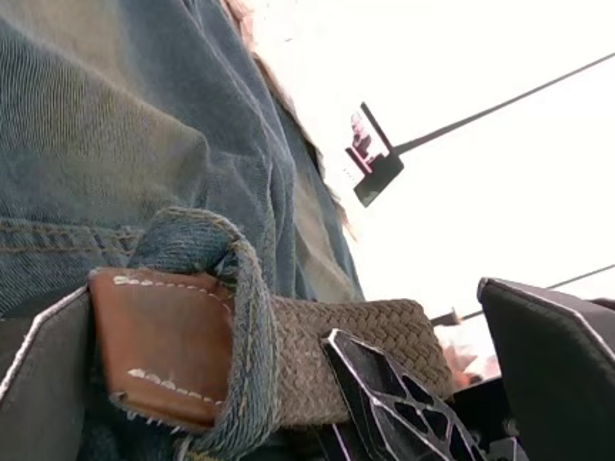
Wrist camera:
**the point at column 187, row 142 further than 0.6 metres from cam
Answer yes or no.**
No

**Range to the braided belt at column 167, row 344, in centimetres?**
About 9.4 centimetres

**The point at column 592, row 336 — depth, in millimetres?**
About 75 millimetres

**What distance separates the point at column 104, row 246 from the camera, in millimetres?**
About 149 millimetres

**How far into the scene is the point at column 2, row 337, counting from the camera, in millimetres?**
About 68 millimetres

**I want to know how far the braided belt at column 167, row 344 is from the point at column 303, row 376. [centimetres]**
About 5.0 centimetres

